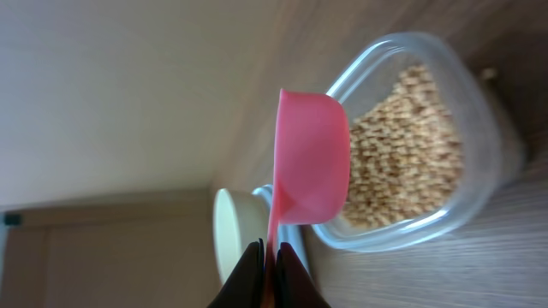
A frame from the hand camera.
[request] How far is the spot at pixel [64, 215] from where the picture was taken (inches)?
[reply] 42.6
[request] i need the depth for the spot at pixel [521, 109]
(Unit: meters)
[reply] 0.162
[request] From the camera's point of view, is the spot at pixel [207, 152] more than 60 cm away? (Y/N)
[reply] Y
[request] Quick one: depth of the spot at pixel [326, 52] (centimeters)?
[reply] 34.6
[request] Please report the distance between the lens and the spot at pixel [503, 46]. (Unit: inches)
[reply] 6.6
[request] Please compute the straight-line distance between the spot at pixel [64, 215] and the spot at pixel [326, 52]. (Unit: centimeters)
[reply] 120.7
